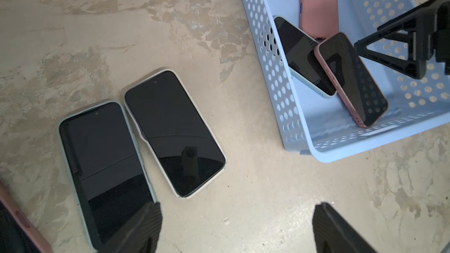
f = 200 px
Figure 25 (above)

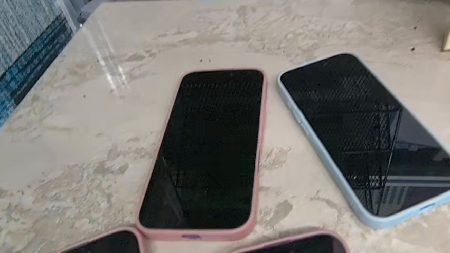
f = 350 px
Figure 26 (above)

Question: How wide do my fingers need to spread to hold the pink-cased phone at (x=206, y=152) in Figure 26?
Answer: About 71 mm.

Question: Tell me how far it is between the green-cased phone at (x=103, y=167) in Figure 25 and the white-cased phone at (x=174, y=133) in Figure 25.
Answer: About 81 mm.

